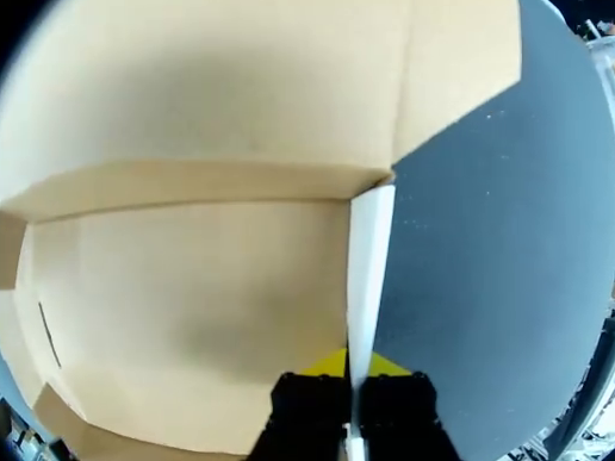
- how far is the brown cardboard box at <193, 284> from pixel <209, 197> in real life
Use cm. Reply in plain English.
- Measured point to point, pixel <209, 197> and the brown cardboard box at <193, 284> are 3.8 centimeters apart.
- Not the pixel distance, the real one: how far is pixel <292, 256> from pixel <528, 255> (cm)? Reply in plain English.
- In the real scene, pixel <292, 256> and pixel <528, 255> are separated by 14.1 centimeters, point to point.
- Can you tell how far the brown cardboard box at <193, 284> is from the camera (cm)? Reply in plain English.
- Seen from the camera, the brown cardboard box at <193, 284> lies at a depth of 10.0 centimeters.
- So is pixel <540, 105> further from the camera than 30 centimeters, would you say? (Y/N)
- N
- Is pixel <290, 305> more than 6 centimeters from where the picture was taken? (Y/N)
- Y
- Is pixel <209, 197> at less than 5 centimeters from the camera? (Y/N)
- N
